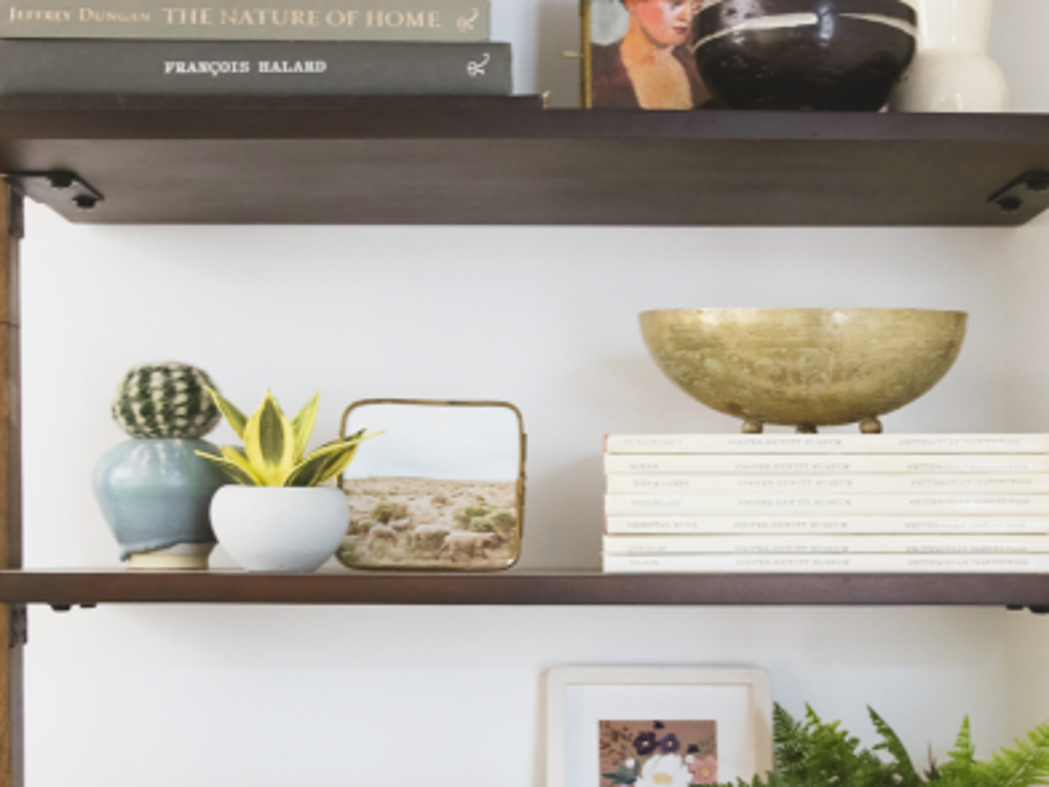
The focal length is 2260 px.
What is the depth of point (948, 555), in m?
1.464
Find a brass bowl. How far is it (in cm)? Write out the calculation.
Location: (804, 360)
Opposite edges: (651, 357), (956, 360)
Apparent size = √((956 − 651)² + (360 − 357)²) = 305 px
Real size ≈ 20.2 cm
Depth = focal length × real size / apparent size = 2260 × 20.2 / 305 = 149.7 cm
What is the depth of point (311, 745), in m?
1.685
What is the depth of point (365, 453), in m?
1.538
